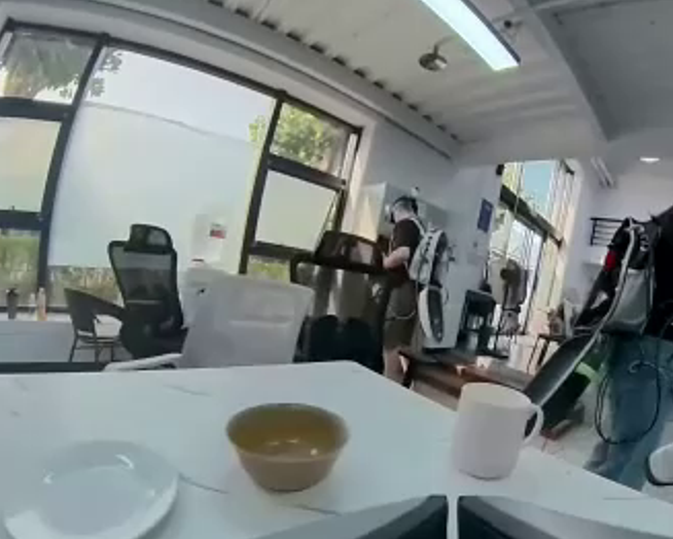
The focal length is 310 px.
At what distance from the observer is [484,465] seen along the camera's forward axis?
257mm

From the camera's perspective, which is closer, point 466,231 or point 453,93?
point 453,93

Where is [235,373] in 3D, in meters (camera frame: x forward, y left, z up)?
(0.544, 0.183, -0.173)

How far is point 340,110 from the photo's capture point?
3.224m

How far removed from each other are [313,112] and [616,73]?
271.5 centimetres

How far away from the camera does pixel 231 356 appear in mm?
1067

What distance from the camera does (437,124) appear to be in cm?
354.4

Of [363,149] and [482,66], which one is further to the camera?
[363,149]

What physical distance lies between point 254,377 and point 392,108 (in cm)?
335.8

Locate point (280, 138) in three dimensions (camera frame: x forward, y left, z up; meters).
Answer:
(3.145, 0.568, 1.257)

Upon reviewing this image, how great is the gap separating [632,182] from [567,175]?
1.393 metres

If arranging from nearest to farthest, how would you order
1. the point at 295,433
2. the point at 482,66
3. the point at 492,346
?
the point at 295,433 → the point at 482,66 → the point at 492,346

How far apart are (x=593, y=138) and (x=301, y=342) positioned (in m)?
3.114

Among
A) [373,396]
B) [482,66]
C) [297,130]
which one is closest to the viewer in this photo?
[373,396]

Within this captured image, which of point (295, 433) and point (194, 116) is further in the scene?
point (194, 116)

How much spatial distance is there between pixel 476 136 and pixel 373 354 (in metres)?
3.243

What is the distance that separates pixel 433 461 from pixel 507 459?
0.286 ft

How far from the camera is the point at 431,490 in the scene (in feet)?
0.801

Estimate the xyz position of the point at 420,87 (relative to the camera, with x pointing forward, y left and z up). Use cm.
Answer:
(294.4, -71.5, 184.3)

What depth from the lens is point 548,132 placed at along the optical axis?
2.701 meters

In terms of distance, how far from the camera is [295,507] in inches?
8.83

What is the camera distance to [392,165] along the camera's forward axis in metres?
3.435

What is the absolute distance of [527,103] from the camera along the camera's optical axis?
2.531m
